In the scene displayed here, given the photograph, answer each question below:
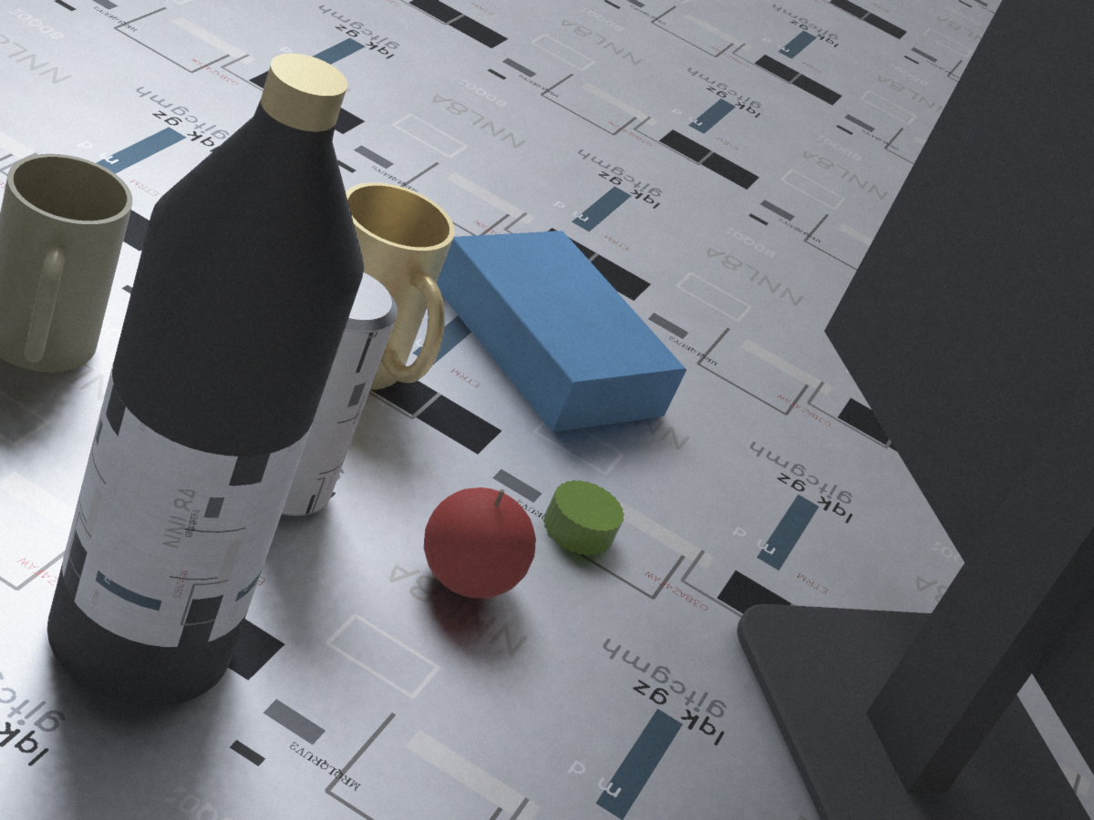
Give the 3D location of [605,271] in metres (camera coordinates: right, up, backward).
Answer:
(0.042, 0.099, -1.273)

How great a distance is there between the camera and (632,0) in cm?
168.8

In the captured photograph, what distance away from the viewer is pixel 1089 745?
853 millimetres

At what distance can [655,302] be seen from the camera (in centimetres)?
126.2

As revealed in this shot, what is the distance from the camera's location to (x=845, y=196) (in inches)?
59.44

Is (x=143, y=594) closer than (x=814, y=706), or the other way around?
(x=143, y=594)

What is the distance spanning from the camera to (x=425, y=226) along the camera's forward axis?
1062 mm

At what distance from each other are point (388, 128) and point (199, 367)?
0.651 meters

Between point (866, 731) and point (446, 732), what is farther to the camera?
point (866, 731)

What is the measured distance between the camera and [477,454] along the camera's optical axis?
1.053m

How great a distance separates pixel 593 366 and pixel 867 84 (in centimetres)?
75.1

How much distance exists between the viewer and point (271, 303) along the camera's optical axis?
68.8cm

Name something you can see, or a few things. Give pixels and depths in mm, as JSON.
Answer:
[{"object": "box", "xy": [559, 330], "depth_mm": 1113}, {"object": "bottle", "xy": [210, 399], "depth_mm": 714}]

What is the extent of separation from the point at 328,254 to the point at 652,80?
908mm

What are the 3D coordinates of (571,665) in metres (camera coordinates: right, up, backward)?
(0.013, -0.135, -0.938)

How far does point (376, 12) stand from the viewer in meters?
1.476

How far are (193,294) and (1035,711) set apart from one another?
0.596 metres

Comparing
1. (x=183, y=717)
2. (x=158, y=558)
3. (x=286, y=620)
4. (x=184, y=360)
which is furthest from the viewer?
(x=286, y=620)
